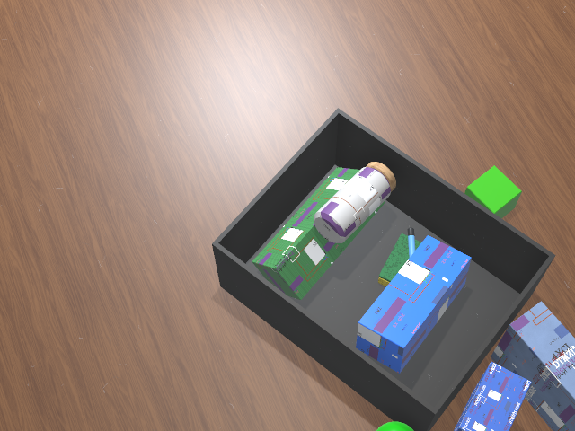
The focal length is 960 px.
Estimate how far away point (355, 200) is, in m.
1.45
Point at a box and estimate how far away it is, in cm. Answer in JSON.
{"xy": [305, 244], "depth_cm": 148.6}
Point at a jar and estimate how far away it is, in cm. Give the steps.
Location: (355, 202)
Edge pixels: (321, 235), (388, 168)
Span in pixels = √((388 - 321)² + (235 - 168)²) = 95 px
Actual span ≈ 14.9 cm
Depth = focal length × actual span / span in pixels = 960 × 14.9 / 95 = 150.6 cm
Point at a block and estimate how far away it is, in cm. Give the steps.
Location: (494, 192)
Edge pixels: (478, 178), (511, 209)
Span in pixels = √((511 - 478)² + (209 - 178)²) = 45 px
Actual span ≈ 7.7 cm
Depth = focal length × actual span / span in pixels = 960 × 7.7 / 45 = 164.3 cm
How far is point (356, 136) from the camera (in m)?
1.52
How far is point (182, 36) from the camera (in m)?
1.78
